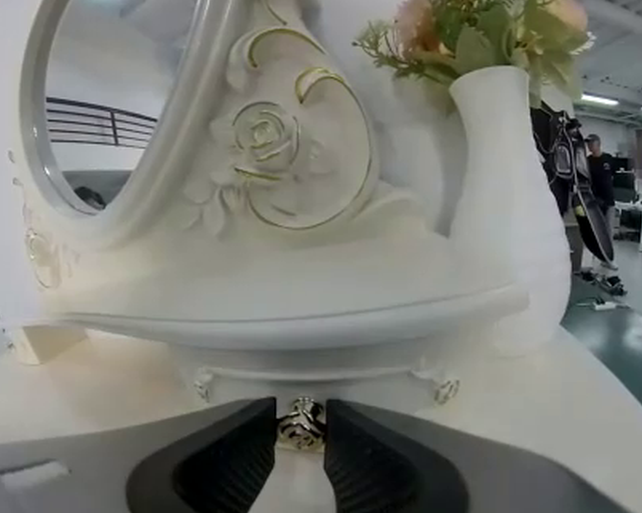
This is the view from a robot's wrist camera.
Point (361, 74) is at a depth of 18 cm.
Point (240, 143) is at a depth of 18 cm.
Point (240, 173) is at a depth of 19 cm.
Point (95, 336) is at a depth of 30 cm.
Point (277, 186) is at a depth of 20 cm.
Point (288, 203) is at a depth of 20 cm.
